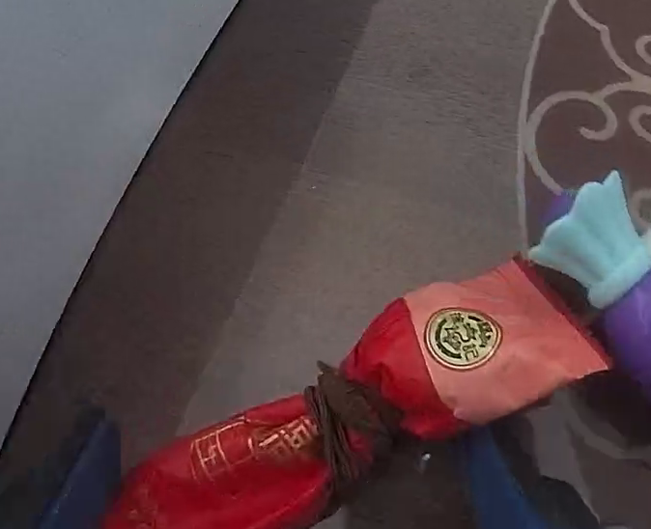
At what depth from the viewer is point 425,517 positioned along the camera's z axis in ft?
0.390

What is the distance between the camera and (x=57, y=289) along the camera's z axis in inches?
5.56

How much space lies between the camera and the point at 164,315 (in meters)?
0.147

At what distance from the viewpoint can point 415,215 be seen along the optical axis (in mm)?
143

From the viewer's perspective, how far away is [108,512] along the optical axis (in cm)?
10.1

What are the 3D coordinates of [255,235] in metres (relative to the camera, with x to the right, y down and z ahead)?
(-0.018, -0.007, 0.150)

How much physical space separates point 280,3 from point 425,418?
0.136 metres

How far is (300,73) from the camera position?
16.5 cm

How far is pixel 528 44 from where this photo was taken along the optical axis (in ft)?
0.504

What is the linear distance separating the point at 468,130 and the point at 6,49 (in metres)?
0.111

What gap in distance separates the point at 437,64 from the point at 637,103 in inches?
2.25

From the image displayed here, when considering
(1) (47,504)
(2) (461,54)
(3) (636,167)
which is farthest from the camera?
(2) (461,54)

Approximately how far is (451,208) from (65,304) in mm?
102

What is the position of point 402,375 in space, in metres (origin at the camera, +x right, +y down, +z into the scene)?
(0.014, 0.020, 0.103)

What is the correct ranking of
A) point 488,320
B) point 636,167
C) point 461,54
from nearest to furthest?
point 488,320 < point 636,167 < point 461,54

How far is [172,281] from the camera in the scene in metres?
0.150

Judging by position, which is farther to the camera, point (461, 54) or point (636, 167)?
point (461, 54)

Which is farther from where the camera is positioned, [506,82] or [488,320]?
[506,82]

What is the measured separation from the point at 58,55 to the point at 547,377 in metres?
0.118

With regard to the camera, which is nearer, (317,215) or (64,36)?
(64,36)

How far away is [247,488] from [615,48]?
0.487 feet

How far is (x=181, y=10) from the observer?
148 millimetres

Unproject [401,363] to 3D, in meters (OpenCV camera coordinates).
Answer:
(0.013, 0.017, 0.103)
